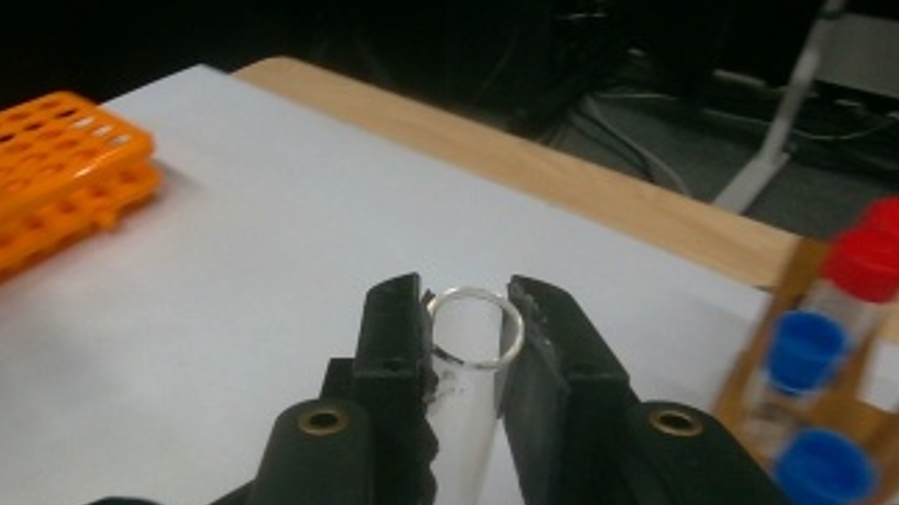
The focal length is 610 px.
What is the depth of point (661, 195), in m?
0.45
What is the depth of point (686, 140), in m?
1.68
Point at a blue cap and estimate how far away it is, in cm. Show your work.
Location: (808, 348)
Edges: (795, 392), (817, 314)
Apparent size = √((817 - 795)² + (392 - 314)²) = 81 px
Real size ≈ 2.1 cm
Depth = focal length · real size / apparent size = 610 · 2.1 / 81 = 15.8 cm
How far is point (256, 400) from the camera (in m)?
0.30
